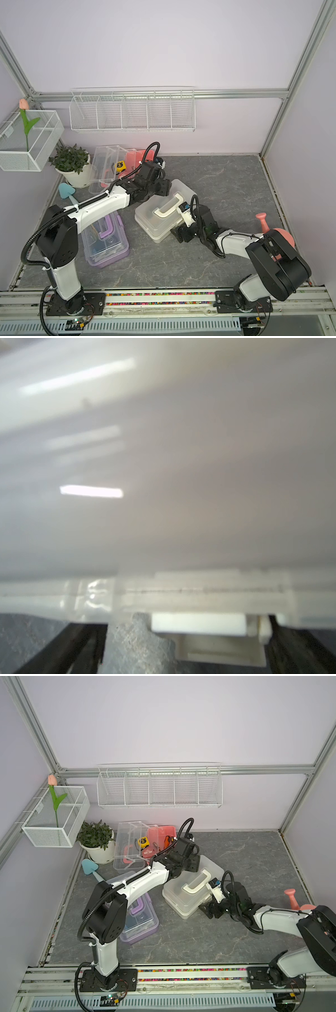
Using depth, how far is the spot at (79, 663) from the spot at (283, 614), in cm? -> Approx. 11.0 cm
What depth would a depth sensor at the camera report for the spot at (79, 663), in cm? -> Approx. 8.4 cm
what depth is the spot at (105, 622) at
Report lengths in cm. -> Approx. 10.0 cm
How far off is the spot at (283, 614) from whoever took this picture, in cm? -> Approx. 10.9 cm
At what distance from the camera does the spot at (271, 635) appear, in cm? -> Approx. 8.2 cm
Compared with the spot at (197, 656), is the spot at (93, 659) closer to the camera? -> Yes
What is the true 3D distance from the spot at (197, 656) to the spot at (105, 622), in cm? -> Approx. 5.9 cm
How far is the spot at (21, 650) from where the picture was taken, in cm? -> Approx. 16.1 cm
